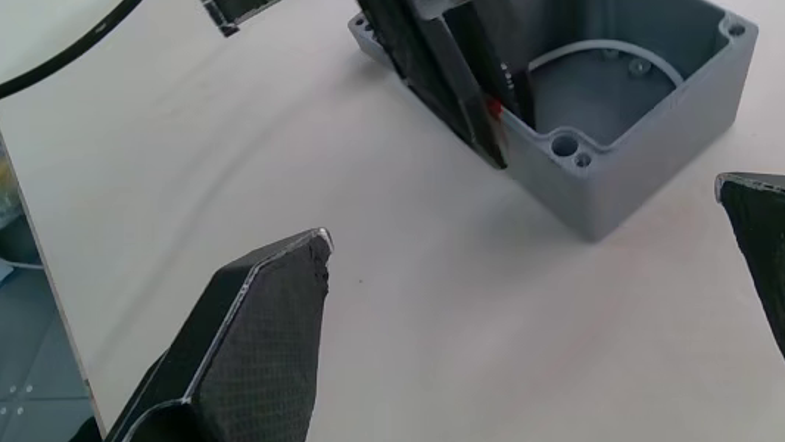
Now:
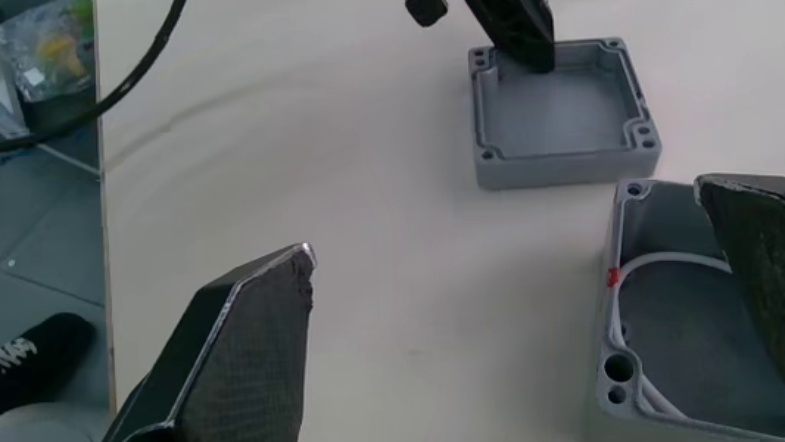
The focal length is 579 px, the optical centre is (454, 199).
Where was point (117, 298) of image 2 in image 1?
[81, 334]
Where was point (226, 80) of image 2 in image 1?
[126, 108]
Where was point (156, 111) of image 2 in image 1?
[70, 159]
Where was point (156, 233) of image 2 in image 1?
[102, 265]
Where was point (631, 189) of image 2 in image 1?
moved
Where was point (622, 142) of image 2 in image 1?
moved
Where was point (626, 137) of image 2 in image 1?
moved
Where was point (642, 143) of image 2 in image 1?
moved
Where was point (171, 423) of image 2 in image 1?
on the gripper
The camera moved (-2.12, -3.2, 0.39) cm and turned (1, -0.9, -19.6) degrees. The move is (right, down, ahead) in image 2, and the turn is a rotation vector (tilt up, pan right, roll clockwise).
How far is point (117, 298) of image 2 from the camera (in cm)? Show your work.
Same point in image 1: (81, 334)
Lens distortion: small
Without the rotation = (81, 334) rotated by (-1, 0.9, 19.6) degrees = (68, 212)
Shift in y = 212 - 298 = -86 px
Pixels from centre = 212 - 199 = 13 px
Depth = (focal length × move down - pixels from centre × move ahead) / shift = (579 × (-3.2) - 13 × 0.39) / (-86) = (-1852.8 - 5.07) / (-86) = -1857.87 / (-86) = 21.6 cm
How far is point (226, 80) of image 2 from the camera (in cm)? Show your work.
Same point in image 1: (126, 108)
Lens distortion: small
Without the rotation = (126, 108) rotated by (-1, 0.9, 19.6) degrees = (186, 17)
Shift in y = 17 - 80 = -63 px
Pixels from centre = 17 - 199 = -182 px
Depth = (focal length × move down - pixels from centre × move ahead) / shift = (579 × (-3.2) - (-182) × 0.39) / (-63) = (-1852.8 - (-70.98)) / (-63) = -1781.82 / (-63) = 28.3 cm
